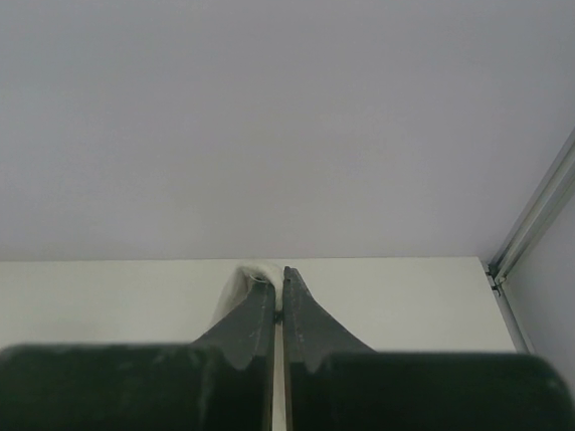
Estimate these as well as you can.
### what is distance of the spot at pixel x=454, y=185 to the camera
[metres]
In camera coordinates, the spot at pixel x=454, y=185 has a depth of 0.571 m.

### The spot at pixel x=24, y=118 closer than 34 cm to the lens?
no

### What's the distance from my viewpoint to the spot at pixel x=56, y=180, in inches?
The depth of the spot at pixel x=56, y=180 is 22.1 in.

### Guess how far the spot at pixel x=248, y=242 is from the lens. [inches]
The spot at pixel x=248, y=242 sits 26.0 in from the camera.

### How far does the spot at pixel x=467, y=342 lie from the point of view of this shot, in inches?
From where the picture was taken, the spot at pixel x=467, y=342 is about 23.0 in away.

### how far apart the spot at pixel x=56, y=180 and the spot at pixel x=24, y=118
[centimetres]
Measured point to point, the spot at pixel x=56, y=180 and the spot at pixel x=24, y=118 are 10.2 cm apart.

